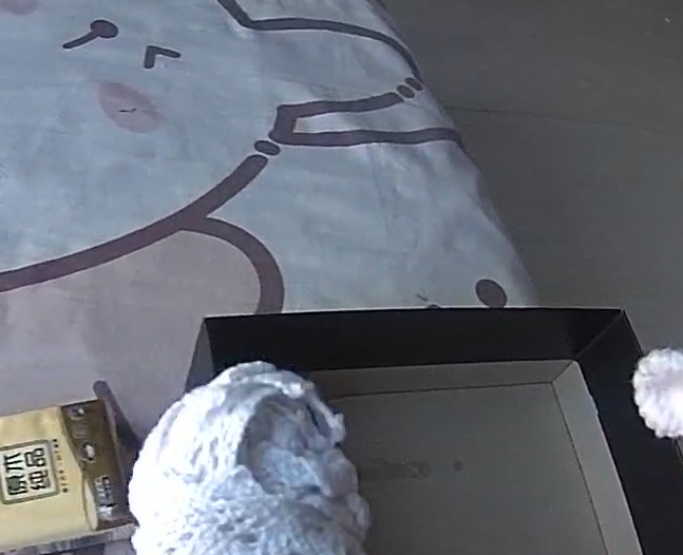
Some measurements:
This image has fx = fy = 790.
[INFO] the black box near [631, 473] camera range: 34.5 centimeters.
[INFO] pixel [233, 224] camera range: 40.8 centimeters.
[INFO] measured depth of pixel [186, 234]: 39.5 centimeters.
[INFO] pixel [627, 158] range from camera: 87.1 centimeters.
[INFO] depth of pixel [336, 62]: 51.8 centimeters.
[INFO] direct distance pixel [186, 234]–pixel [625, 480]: 24.7 centimeters.
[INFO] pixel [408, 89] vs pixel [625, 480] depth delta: 17.7 centimeters.
